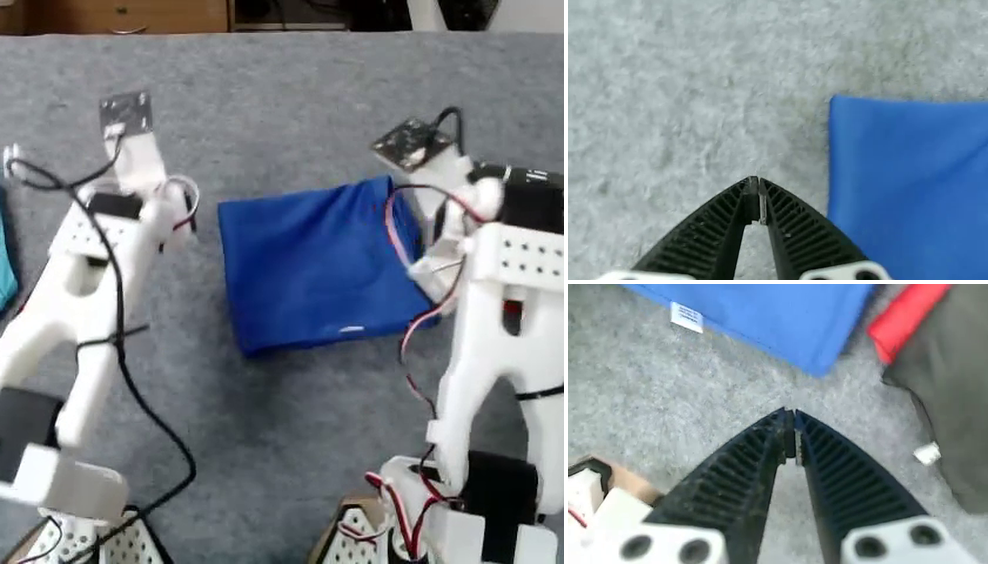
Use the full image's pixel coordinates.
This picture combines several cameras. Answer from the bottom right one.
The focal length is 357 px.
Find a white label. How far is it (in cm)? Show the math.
Position in the image: (687, 316)
Edges: (670, 311), (703, 324)
Apparent size = √((703 - 670)² + (324 - 311)²) = 35 px
Physical size ≈ 1.9 cm
Distance from the camera = focal length × physical size / apparent size = 357 × 1.9 / 35 = 19.4 cm
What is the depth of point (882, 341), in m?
0.199
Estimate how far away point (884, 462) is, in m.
0.254
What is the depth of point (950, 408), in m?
0.175
